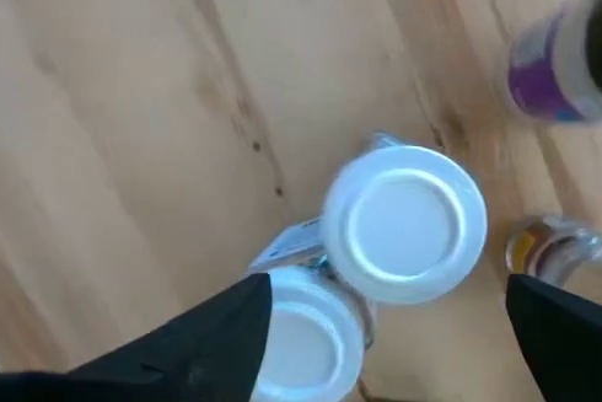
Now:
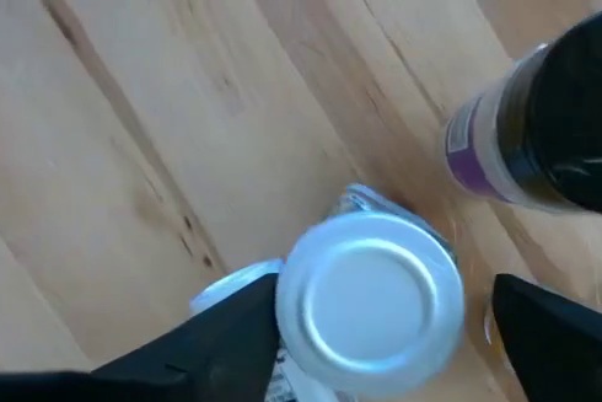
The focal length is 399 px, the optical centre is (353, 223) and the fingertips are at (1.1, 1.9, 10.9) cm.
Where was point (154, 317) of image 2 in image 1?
[208, 206]
